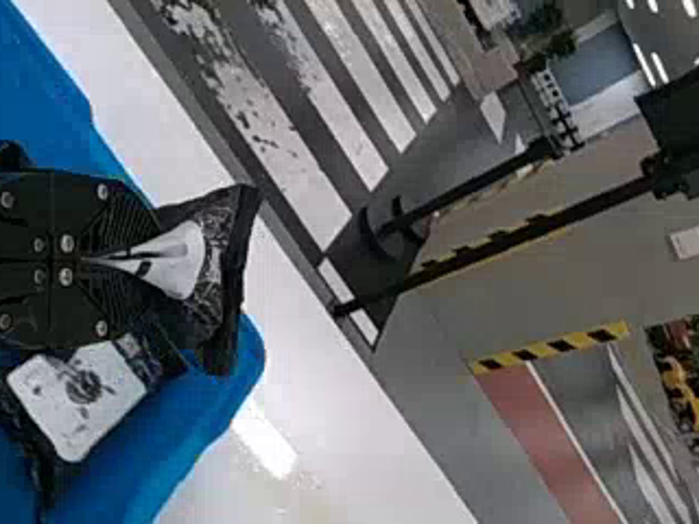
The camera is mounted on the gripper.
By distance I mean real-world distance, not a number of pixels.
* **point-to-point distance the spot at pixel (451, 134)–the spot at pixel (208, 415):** 4.60 m.
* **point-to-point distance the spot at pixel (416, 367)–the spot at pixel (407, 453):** 1.75 m.
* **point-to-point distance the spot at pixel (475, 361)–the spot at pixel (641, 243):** 1.02 m.
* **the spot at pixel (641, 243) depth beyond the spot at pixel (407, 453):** 1.59 m.
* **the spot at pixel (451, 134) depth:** 4.57 m.
